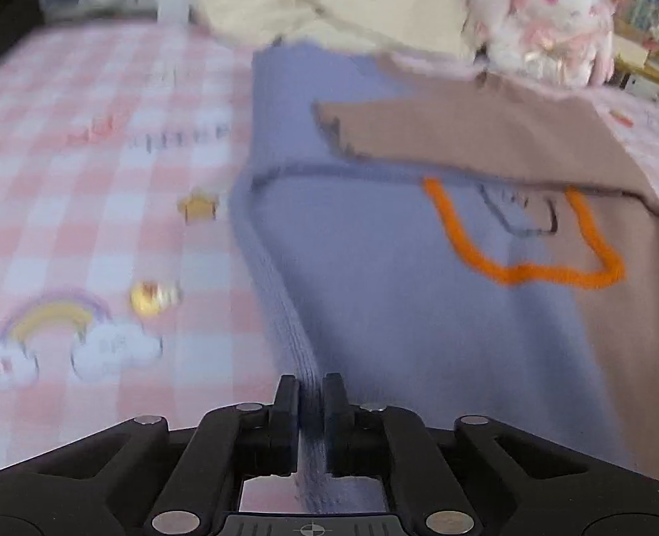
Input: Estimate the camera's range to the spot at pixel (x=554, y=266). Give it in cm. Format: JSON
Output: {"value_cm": 26.8}
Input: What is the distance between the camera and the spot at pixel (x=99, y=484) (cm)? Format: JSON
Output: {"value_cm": 6.4}
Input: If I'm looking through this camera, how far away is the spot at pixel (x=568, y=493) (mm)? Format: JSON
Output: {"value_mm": 62}
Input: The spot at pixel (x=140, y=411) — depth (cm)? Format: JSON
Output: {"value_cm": 18.2}
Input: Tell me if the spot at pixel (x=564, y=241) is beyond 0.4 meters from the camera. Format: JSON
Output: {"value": false}
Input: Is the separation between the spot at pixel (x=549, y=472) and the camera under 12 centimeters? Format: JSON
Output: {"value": true}
